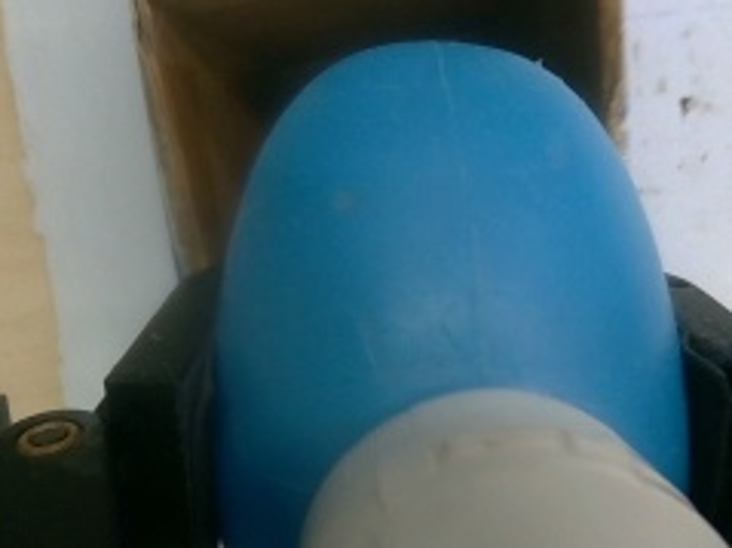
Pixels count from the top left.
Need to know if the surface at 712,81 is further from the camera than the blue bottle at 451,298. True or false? true
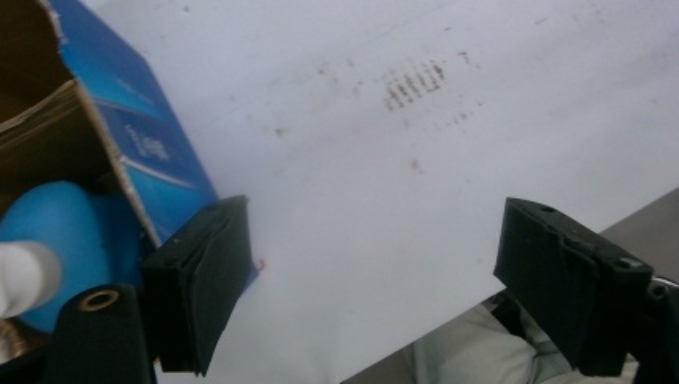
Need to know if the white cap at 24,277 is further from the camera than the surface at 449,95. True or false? false
